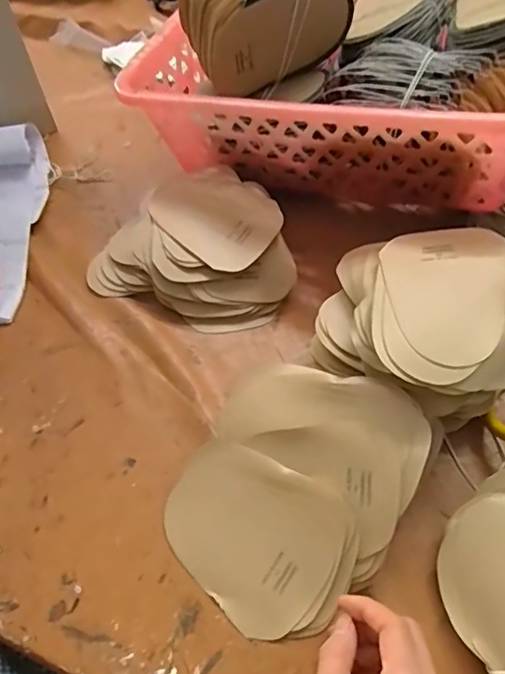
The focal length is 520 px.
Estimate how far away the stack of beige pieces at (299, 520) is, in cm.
38.7
